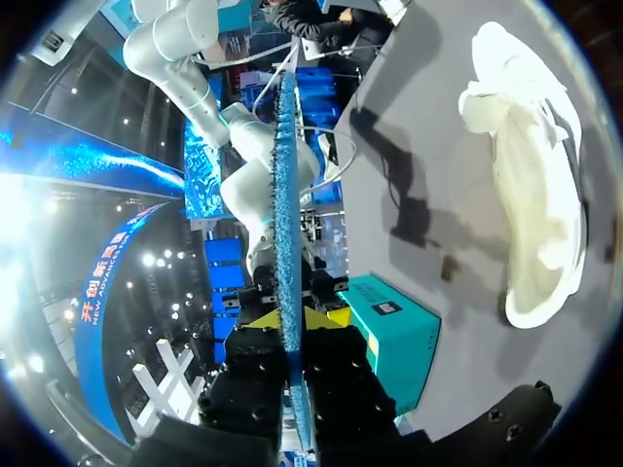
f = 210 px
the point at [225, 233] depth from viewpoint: 6.2 metres
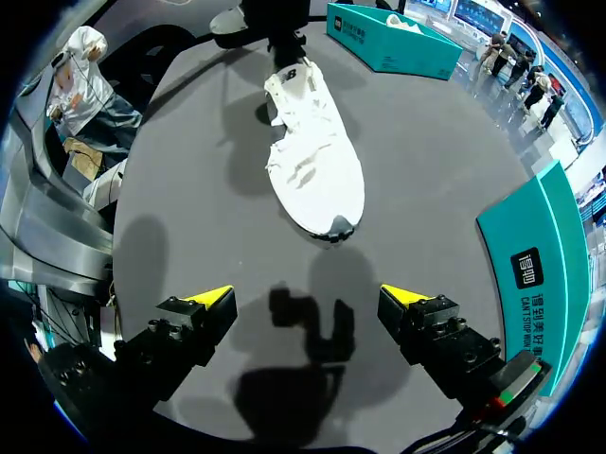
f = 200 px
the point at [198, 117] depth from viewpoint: 0.3 metres
